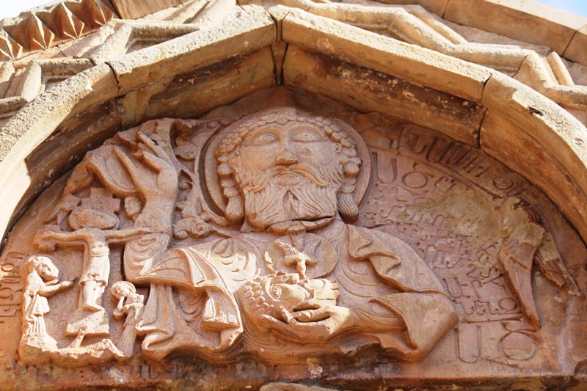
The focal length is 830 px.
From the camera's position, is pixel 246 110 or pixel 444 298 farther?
pixel 246 110

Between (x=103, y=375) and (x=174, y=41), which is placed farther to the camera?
(x=174, y=41)

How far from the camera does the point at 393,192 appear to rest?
5.82 metres

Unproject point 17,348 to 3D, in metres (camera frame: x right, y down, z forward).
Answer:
(-1.59, 0.88, 4.78)

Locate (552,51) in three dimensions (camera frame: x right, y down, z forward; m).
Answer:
(1.93, -1.08, 6.21)

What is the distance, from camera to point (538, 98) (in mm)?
5449

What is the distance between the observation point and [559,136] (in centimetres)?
520

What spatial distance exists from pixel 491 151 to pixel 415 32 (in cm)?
105

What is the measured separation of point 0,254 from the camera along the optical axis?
5352 mm

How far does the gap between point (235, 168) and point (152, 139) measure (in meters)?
0.66

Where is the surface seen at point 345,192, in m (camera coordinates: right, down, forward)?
(0.36, -0.02, 5.73)

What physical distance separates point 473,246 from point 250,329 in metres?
1.65

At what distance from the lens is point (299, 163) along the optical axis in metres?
5.71

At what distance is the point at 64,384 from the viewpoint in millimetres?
4656

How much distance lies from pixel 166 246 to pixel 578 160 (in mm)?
2615

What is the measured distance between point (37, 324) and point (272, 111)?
2345mm

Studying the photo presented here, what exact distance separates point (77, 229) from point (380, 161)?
2187 millimetres

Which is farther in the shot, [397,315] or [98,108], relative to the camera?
[98,108]

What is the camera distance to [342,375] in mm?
4684

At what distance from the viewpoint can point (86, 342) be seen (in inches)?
187

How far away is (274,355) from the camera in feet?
15.5
